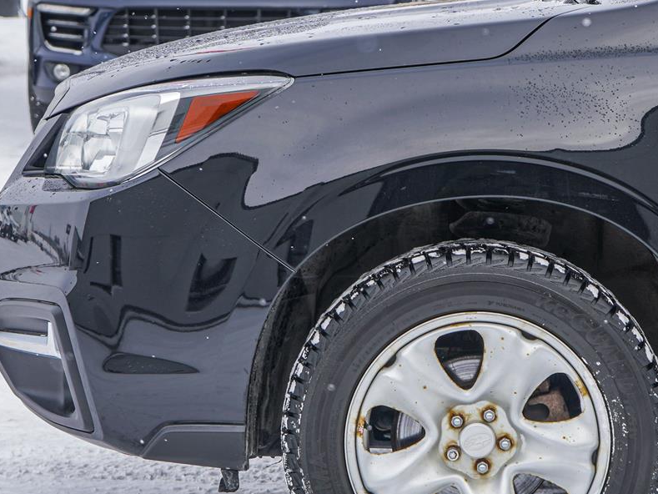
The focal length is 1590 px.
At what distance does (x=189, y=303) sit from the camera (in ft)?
10.8

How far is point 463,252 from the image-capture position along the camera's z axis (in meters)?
3.22

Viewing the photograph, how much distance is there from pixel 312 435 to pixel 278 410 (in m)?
0.24

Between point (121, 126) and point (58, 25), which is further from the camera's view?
point (58, 25)

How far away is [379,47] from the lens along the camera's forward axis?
3.31 meters

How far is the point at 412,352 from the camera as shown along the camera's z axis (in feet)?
10.6

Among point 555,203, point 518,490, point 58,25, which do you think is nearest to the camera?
point 555,203

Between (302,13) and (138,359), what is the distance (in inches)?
212

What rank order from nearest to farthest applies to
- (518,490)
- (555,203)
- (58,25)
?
(555,203)
(518,490)
(58,25)

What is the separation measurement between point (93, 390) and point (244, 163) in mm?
590

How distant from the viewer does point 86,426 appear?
3448 millimetres

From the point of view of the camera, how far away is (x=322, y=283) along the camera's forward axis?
3.47m

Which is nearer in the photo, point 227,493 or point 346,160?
point 346,160

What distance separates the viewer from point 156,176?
3.32 meters

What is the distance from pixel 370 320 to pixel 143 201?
537mm

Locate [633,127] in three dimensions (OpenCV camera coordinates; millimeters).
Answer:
(610, -241, 3151)

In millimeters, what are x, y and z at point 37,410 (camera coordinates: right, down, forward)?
(-637, 358, 3536)

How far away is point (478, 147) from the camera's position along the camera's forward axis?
125 inches

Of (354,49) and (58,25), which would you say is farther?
(58,25)

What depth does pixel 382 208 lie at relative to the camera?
3227 mm

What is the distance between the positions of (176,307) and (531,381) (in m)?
0.75

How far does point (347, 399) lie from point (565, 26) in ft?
2.93

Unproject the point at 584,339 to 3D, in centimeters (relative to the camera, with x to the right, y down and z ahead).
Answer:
(51, 19, 317)
